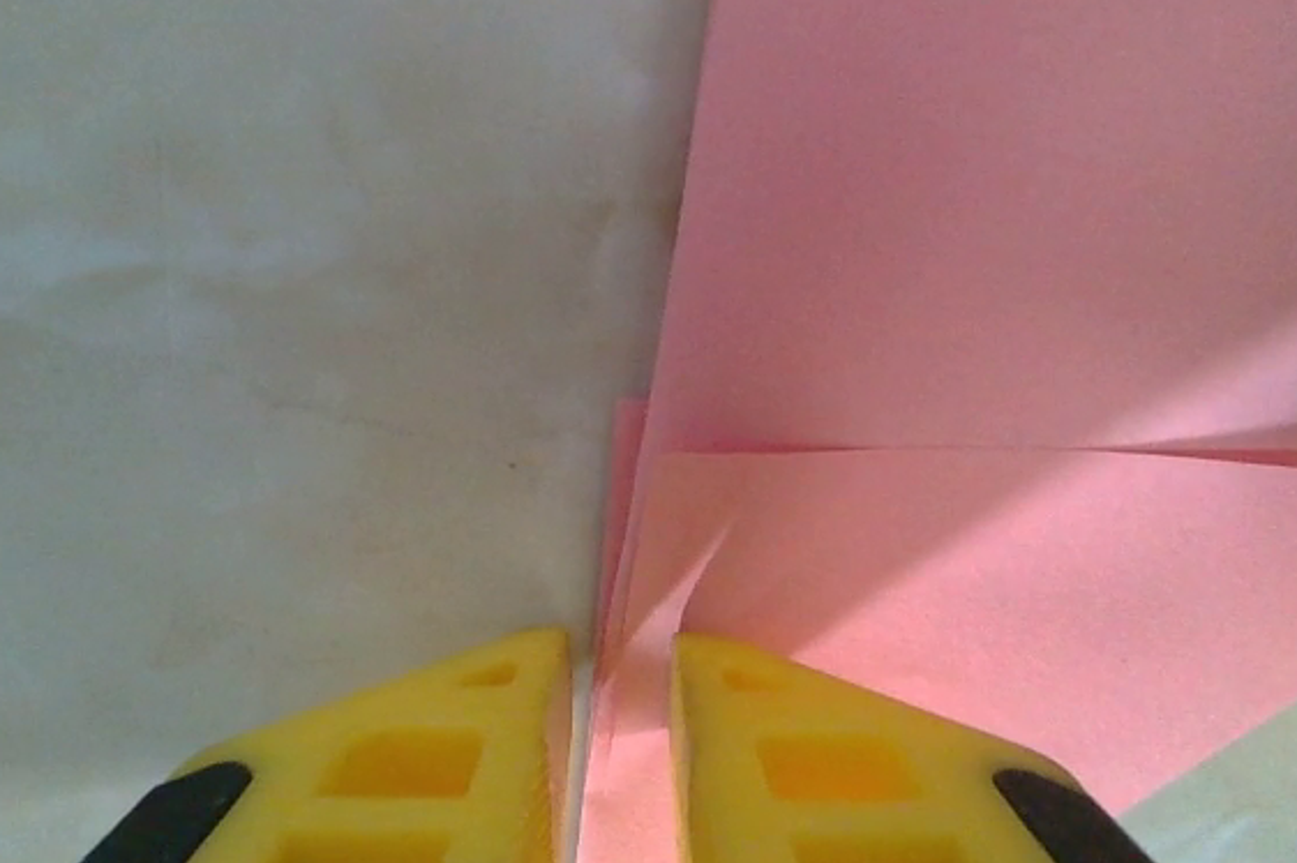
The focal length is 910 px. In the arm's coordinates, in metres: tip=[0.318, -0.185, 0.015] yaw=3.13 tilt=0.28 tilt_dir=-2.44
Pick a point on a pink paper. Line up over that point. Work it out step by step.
Pink paper: pixel (1115, 612)
Where the gripper would land: (621, 671)
Gap right in the image ≈ 0.058 m
Gap up in the image ≈ 0.001 m
Image right, in the arm's axes = (cos(yaw), sin(yaw)) = (cos(3.13), sin(3.13)) = (-1.000, 0.012)
Image up, in the arm's axes = (-sin(yaw), cos(yaw)) = (-0.012, -1.000)
Move = gap right * image right + gap up * image up = 0.058 * (-1.000, 0.012) + 0.001 * (-0.012, -1.000) = (-0.058, 0.000) m
Goal = tip + move = (0.318, -0.185) + (-0.058, 0.000) = (0.260, -0.185) m
Distance to move = sqrt((-0.058)^2 + 0.000^2) = 0.058 m
Lined up already (within 0.02 m)? 0.058 >= 0.02, so no
